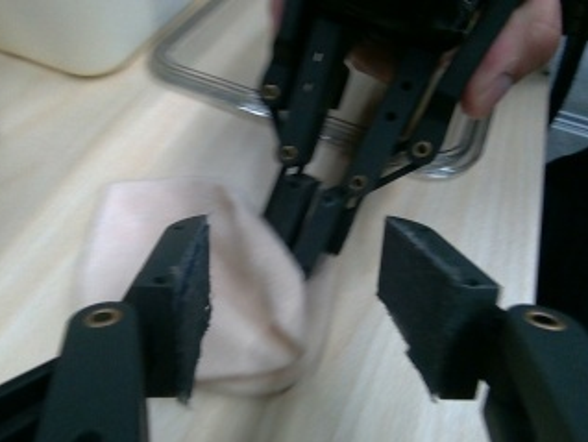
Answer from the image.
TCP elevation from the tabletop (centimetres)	6
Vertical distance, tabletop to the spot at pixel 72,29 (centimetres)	3
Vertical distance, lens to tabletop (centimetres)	15
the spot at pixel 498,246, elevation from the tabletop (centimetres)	0
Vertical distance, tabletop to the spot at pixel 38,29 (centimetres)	3
